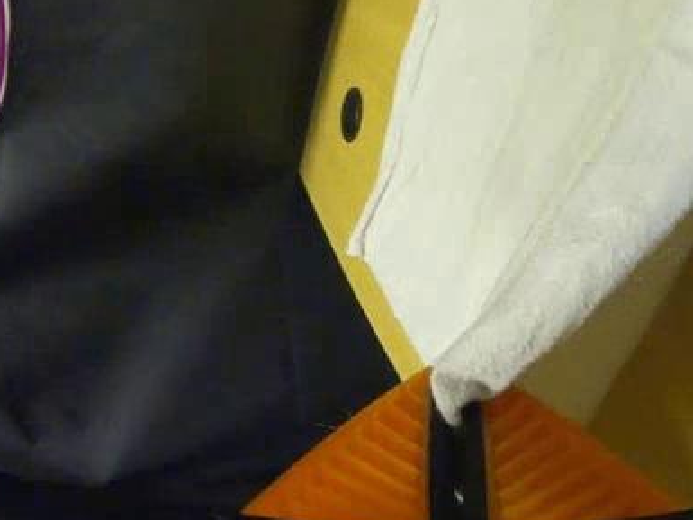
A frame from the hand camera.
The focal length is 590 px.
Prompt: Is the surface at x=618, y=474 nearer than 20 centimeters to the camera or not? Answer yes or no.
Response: yes

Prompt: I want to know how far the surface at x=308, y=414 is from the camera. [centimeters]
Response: about 68.5 centimeters

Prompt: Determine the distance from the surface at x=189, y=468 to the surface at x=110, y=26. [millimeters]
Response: about 543 millimeters

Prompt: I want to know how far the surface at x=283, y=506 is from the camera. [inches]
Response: about 3.7 inches

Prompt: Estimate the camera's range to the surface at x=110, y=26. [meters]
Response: about 0.435 meters

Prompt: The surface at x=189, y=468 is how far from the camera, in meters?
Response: about 0.639 meters

